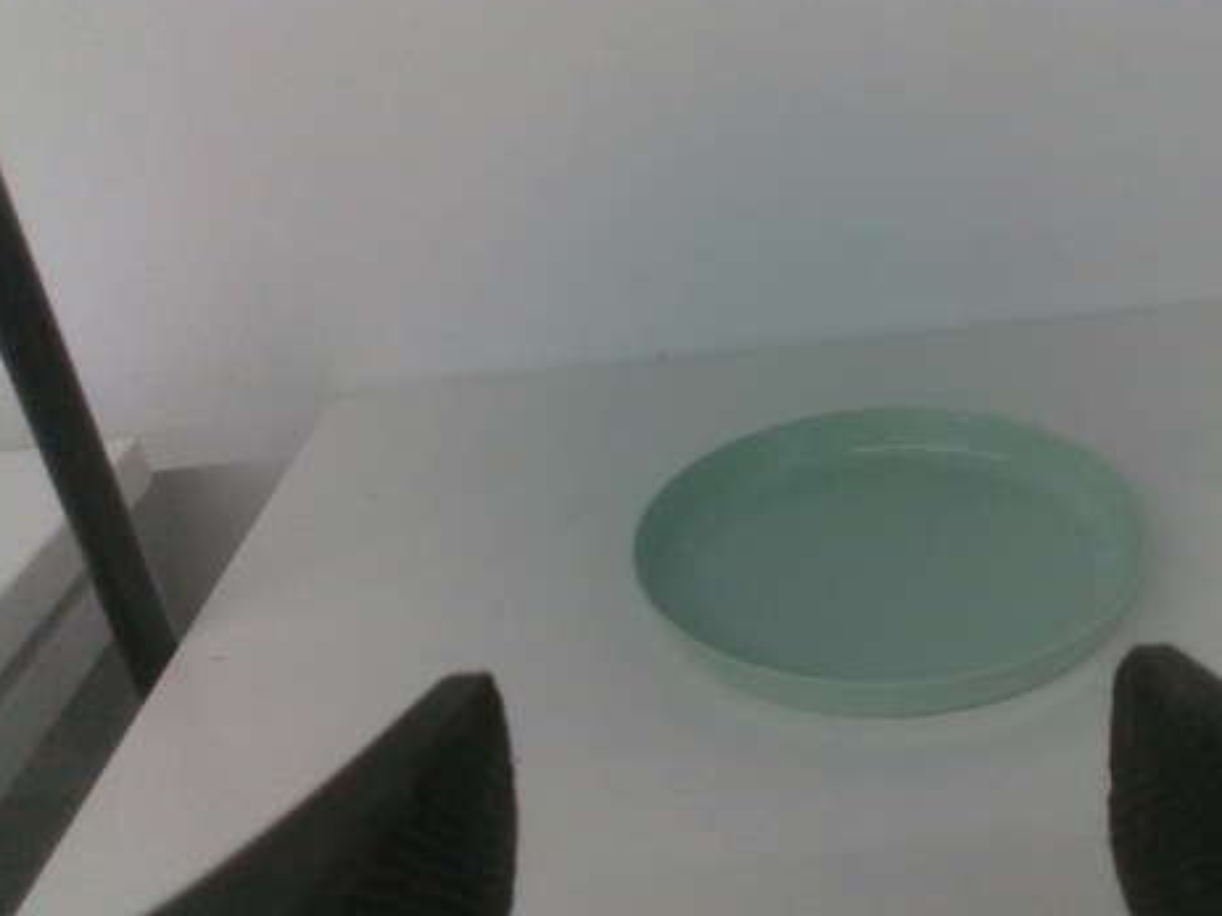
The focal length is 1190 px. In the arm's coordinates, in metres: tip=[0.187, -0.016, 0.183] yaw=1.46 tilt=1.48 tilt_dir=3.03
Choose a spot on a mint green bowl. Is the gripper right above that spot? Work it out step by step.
Mint green bowl: at (888, 555)
Spot straight below the gripper: below the image
Error right in the image ≈ 0.034 m
Error up in the image ≈ 0.302 m
Image right, in the arm's axes = (cos(yaw), sin(yaw)) = (cos(1.46), sin(1.46)) = (0.111, 0.994)
Image up, in the arm's axes = (-sin(yaw), cos(yaw)) = (-0.994, 0.111)
Move = error right × image right + error up × image up = 0.034 × (0.111, 0.994) + 0.302 × (-0.994, 0.111) = (-0.296, 0.067) m
Target = tip + move = (0.187, -0.016) + (-0.296, 0.067) = (-0.109, 0.051) m
Distance to move = √((-0.296)² + 0.067²) = 0.303 m
Lined up (within 0.02 m)? 0.303 ≥ 0.02, so no
